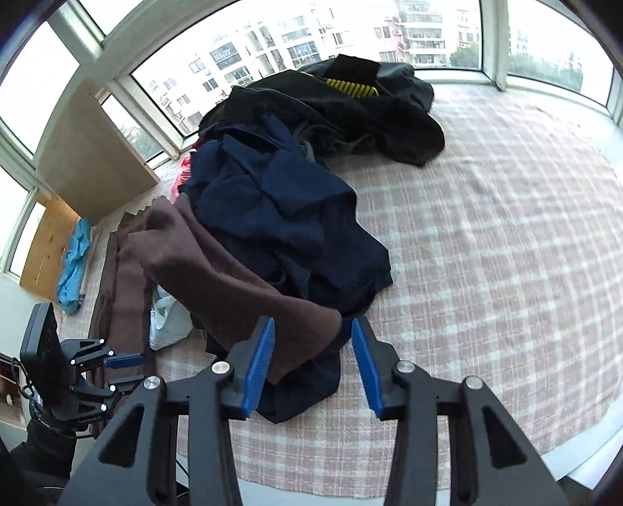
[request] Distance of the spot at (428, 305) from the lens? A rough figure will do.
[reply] 25 centimeters.
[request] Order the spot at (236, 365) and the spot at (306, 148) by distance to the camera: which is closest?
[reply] The spot at (236, 365).
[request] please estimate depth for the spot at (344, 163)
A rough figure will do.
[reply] 37 centimeters.
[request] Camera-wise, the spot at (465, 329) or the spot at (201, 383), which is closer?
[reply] The spot at (201, 383).
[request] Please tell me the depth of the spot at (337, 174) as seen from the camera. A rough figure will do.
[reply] 37 centimeters.
